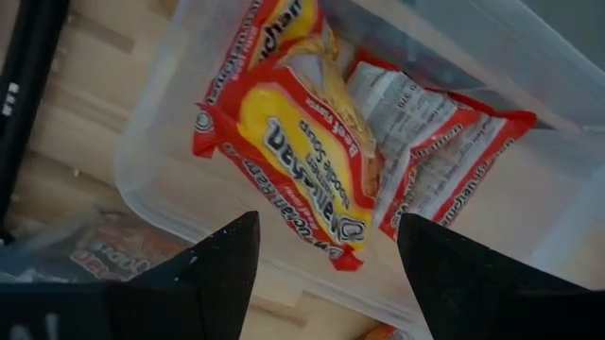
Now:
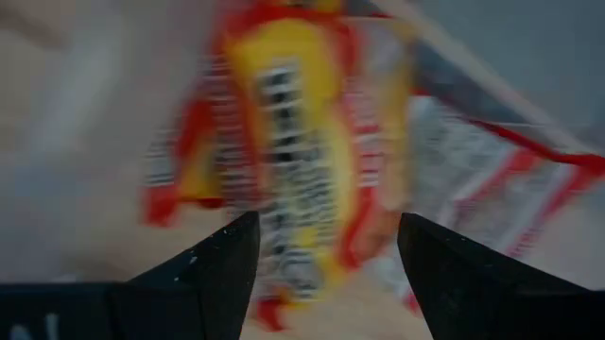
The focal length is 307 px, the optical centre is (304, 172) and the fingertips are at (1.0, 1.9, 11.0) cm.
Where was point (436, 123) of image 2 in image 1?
[401, 91]
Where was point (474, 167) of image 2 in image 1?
[428, 122]
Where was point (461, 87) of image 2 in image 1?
[428, 62]
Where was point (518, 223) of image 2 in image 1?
[466, 165]
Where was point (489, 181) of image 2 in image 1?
[440, 133]
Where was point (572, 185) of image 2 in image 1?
[509, 135]
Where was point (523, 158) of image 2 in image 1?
[469, 115]
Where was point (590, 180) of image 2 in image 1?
[524, 130]
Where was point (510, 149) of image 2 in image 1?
[459, 108]
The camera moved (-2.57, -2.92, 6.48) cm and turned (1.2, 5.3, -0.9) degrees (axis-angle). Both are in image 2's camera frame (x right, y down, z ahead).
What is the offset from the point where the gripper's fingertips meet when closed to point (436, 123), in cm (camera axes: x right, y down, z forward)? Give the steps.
Match in image 1: (401, 91)
Lens distortion: small
Without the rotation = (401, 91) rotated by (-1.2, -5.3, 0.9) degrees = (371, 101)
Parallax in x = 371 - 436 = -65 px
Pixels from centre = 371 - 304 = 67 px
Depth = (focal length · move right - pixels from centre · move ahead) / parallax = (307 · (-2.57) - 67 · 6.48) / (-65) = (-788.99 - 434.16) / (-65) = -1223.15 / (-65) = 18.8 cm
Right of the camera = (x - centre x) · depth / focal length = (436 - 304) · 18.8 / 307 = 8.1 cm
Down from the camera = (y - centre y) · depth / focal length = (123 - 172) · 18.8 / 307 = -3.0 cm
From the fingertips = (right, down, depth) - fingertips = (8.1, -3.0, 18.8) - (1.0, 1.9, 11.0) = (7.1, -4.9, 7.8) cm
Between the fingers? no
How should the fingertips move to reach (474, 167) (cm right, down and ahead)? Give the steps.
Match in image 1: (428, 122)
Lens distortion: small
Without the rotation = (428, 122) rotated by (-1.2, -5.3, 0.9) degrees = (396, 132)
Parallax in x = 396 - 474 = -78 px
Pixels from centre = 396 - 304 = 92 px
Depth = (focal length · move right - pixels from centre · move ahead) / parallax = (307 · (-2.57) - 92 · 6.48) / (-78) = (-788.99 - 596.16) / (-78) = -1385.15 / (-78) = 17.8 cm
Right of the camera = (x - centre x) · depth / focal length = (474 - 304) · 17.8 / 307 = 9.9 cm
Down from the camera = (y - centre y) · depth / focal length = (167 - 172) · 17.8 / 307 = -0.3 cm
From the fingertips = (right, down, depth) - fingertips = (9.9, -0.3, 17.8) - (1.0, 1.9, 11.0) = (8.9, -2.2, 6.8) cm
Between the fingers? no
